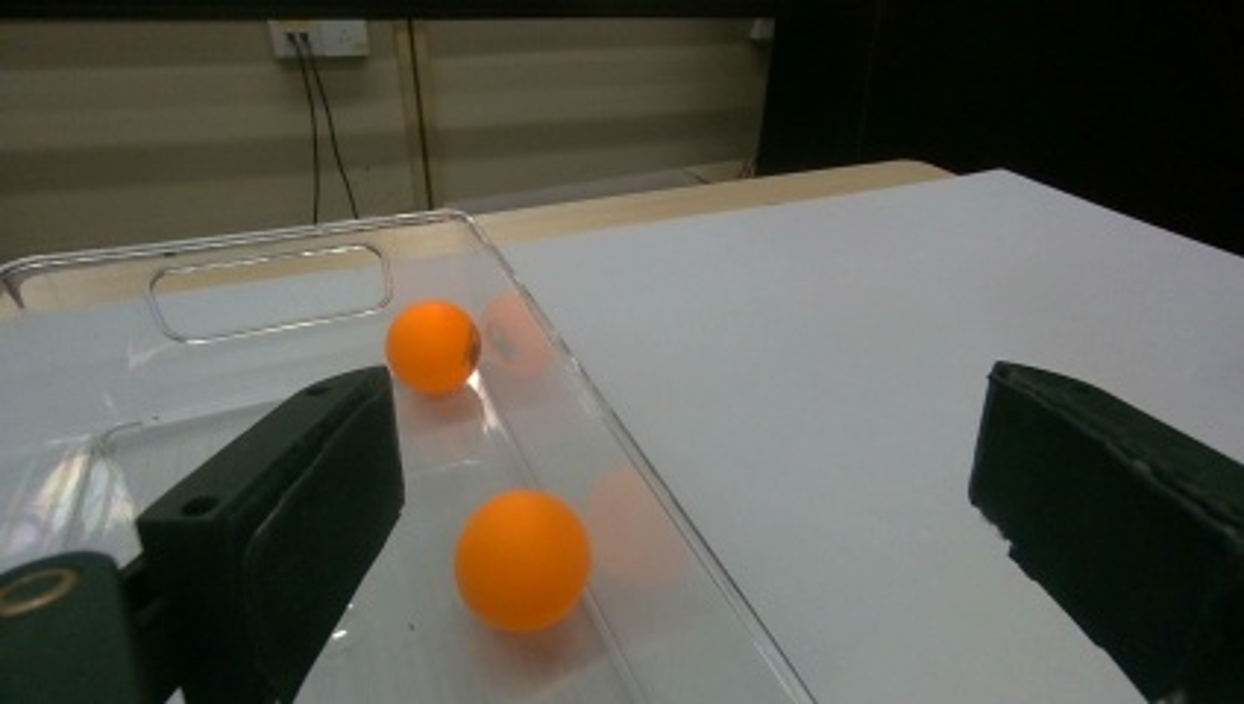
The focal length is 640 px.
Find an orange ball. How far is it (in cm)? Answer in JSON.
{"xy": [523, 552], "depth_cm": 18.3}
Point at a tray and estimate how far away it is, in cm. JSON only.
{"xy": [221, 318], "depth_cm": 33.4}
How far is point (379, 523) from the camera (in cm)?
8.3
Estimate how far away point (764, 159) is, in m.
1.482
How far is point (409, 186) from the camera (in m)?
1.461
